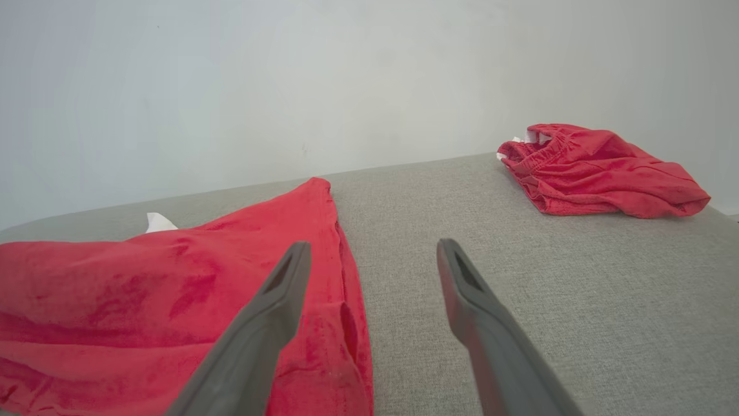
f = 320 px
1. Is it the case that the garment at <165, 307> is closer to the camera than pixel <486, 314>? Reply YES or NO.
NO
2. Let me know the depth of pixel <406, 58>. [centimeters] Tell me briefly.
The distance from the camera to pixel <406, 58> is 57.5 centimeters.
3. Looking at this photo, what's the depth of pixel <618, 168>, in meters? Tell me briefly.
Pixel <618, 168> sits 0.305 meters from the camera.
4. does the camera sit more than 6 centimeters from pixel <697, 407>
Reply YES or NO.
YES
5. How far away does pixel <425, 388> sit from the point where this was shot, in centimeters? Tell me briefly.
Looking through the camera, pixel <425, 388> is about 16.6 centimeters away.
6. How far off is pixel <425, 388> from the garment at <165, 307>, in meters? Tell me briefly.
The distance from the garment at <165, 307> to pixel <425, 388> is 0.184 meters.
